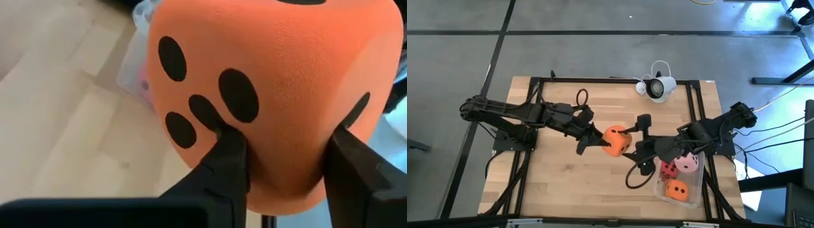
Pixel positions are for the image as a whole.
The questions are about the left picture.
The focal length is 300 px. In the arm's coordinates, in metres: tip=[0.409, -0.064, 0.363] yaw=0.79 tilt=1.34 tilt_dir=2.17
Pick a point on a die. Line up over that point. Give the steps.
Die: pixel (272, 73)
Going straight down, the gripper lands at: (274, 138)
Error right in the picture ≈ -0.021 m
Error up in the picture ≈ -0.004 m
Picture right, in the arm's axes = (cos(yaw), sin(yaw)) = (cos(0.79), sin(0.79)) = (0.704, 0.710)
Picture up, in the arm's axes = (-sin(yaw), cos(yaw)) = (-0.710, 0.704)
Move = error right × picture right + error up × picture up = -0.021 × (0.704, 0.710) + (-0.004) × (-0.710, 0.704) = (-0.012, -0.018) m
New position = tip + move = (0.409, -0.064) + (-0.012, -0.018) = (0.397, -0.082) m
Distance to move = √((-0.012)² + (-0.018)²) = 0.022 m
Lined up to begin with (within 0.02 m)? 0.022 ≥ 0.02, so no
